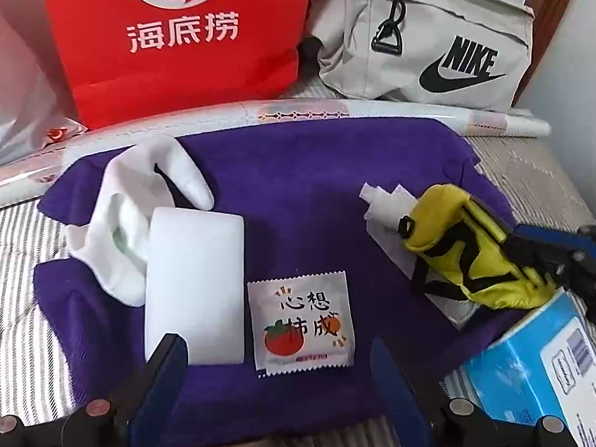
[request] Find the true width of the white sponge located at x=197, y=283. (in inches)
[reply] 2.0 in
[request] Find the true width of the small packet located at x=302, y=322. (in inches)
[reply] 2.4 in
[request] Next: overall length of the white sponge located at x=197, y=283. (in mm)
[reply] 79 mm
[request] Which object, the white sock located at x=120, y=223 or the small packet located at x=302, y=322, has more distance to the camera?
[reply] the small packet
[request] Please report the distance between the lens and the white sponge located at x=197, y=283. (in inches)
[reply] 6.5 in
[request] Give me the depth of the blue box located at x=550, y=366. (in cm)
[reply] 14.7 cm
